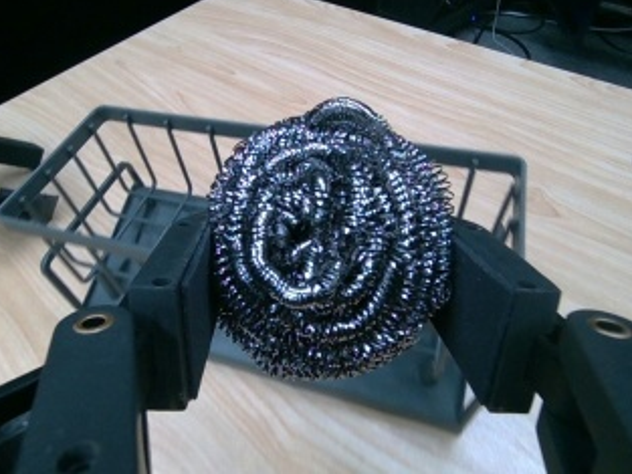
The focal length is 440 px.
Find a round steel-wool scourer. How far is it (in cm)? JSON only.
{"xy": [332, 208], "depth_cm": 8.2}
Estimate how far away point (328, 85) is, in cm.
42.7
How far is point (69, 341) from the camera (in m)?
0.061
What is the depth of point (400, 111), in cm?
38.8
